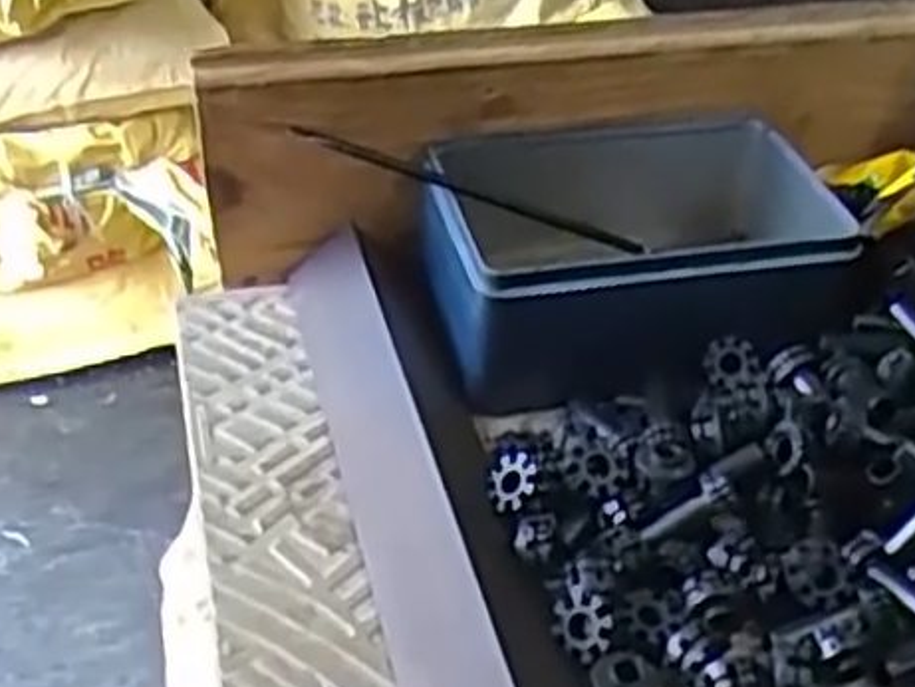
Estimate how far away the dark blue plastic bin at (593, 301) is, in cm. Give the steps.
Opposite edges: (433, 301), (856, 217)
Physical size: about 16.3 cm
Apparent size = sqrt((856 - 433)^2 + (301 - 217)^2) = 431 px
Focal length: about 1310 px
Distance from the camera = focal length * physical size / apparent size = 1310 * 16.3 / 431 = 49.5 cm
